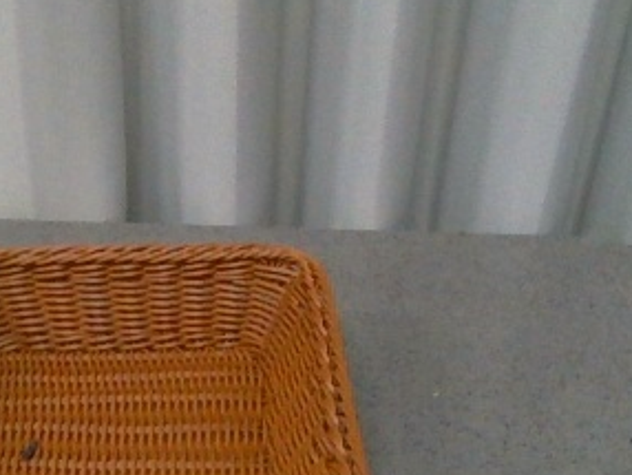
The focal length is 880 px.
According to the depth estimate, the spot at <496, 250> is 717 mm from the camera.
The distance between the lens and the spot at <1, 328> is 531 mm.
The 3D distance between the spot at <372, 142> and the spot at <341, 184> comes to 48 mm.
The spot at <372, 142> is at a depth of 698 mm.
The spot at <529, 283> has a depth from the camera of 675 mm.
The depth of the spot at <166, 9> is 645 mm.
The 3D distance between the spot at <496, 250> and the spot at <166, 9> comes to 317 mm.
